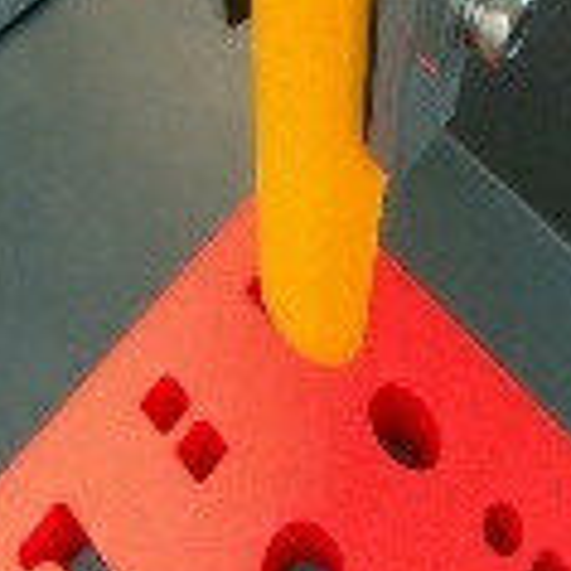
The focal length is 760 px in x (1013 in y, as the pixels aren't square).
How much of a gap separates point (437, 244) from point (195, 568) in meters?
0.204

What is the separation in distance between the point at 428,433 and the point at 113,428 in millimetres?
148

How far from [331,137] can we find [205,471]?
25.4 cm

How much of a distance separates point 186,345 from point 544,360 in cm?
19.6

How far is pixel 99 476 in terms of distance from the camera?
1.135ft

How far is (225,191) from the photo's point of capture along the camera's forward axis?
459 millimetres

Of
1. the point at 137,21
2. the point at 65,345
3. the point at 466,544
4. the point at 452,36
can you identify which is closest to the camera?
the point at 452,36

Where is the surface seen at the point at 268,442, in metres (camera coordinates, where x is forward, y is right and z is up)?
(0.350, -0.008, -0.053)

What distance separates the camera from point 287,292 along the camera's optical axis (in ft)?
0.595

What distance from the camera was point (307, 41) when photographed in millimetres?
128

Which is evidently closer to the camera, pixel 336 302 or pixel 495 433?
pixel 336 302

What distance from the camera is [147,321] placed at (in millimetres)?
375

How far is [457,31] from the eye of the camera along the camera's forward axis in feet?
0.363

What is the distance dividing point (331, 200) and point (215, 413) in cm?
21.5

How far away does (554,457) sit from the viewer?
345 mm

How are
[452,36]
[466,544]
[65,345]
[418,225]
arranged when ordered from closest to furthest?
1. [452,36]
2. [466,544]
3. [65,345]
4. [418,225]

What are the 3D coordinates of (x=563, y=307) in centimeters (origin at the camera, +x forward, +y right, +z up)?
(42.9, 15.8, -0.9)

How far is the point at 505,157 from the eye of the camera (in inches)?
17.60

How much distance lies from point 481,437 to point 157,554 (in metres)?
0.150

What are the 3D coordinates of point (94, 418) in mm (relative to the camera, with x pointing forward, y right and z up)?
(357, -89, -46)

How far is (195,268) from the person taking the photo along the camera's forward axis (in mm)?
385

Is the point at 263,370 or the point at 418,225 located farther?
the point at 418,225
